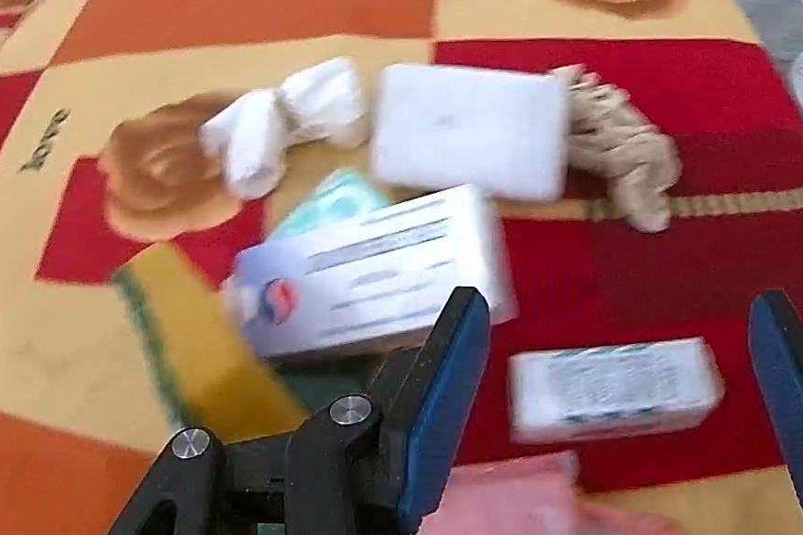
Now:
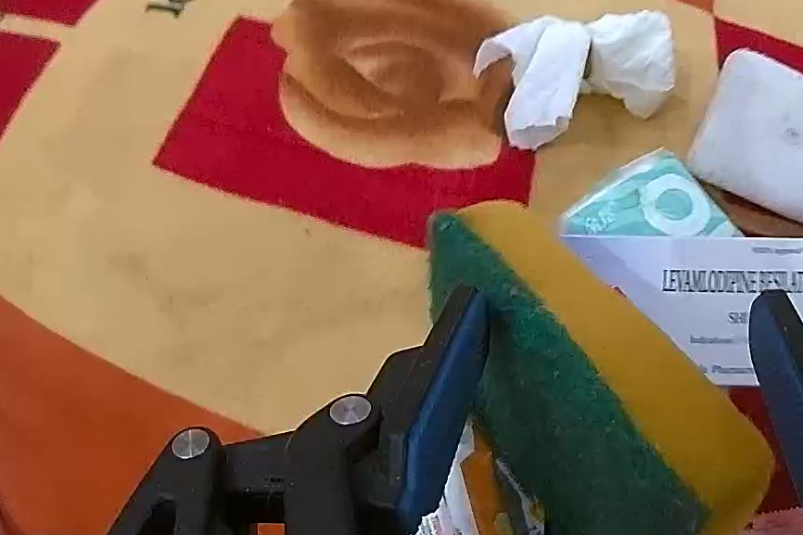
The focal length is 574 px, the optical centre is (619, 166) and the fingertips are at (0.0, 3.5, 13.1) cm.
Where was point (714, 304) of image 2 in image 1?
[341, 274]
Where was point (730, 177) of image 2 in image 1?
[397, 173]
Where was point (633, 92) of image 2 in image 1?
[330, 129]
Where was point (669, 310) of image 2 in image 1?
[309, 287]
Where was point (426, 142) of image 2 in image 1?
[197, 212]
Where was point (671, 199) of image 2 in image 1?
[340, 205]
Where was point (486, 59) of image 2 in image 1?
[209, 139]
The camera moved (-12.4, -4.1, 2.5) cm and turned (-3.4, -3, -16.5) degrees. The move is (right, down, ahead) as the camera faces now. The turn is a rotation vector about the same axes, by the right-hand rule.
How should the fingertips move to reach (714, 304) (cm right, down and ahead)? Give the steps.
In image 1: (341, 274)
Lens distortion: too large to triangulate
Depth ≈ 16.7 cm
Right of the camera ≈ 2.9 cm
Down from the camera ≈ 4.1 cm
Offset = (right, down, depth) - fingertips = (2.9, 4.1, 16.7) - (0.0, 3.5, 13.1) = (2.9, 0.6, 3.6) cm
Between the fingers? no
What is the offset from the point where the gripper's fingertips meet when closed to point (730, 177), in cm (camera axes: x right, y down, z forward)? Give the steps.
In image 1: (397, 173)
Lens distortion: small
With the camera's turn undone = (397, 173) rotated by (3.4, 3, 16.5) degrees = (441, 81)
Parallax in x = 441 - 730 = -289 px
Pixels from centre = 441 - 619 = -178 px
Depth = (focal length × move right - pixels from centre × move ahead) / parallax = (574 × (-12.4) - (-178) × 2.5) / (-289) = (-7117.6 - (-445)) / (-289) = -6672.6 / (-289) = 23.1 cm
Right of the camera = (x - centre x) × depth / focal length = (730 - 619) × 23.1 / 574 = 4.5 cm
Down from the camera = (y - centre y) × depth / focal length = (177 - 166) × 23.1 / 574 = 0.4 cm
Offset = (right, down, depth) - fingertips = (4.5, 0.4, 23.1) - (0.0, 3.5, 13.1) = (4.5, -3.1, 10.0) cm
Between the fingers? no
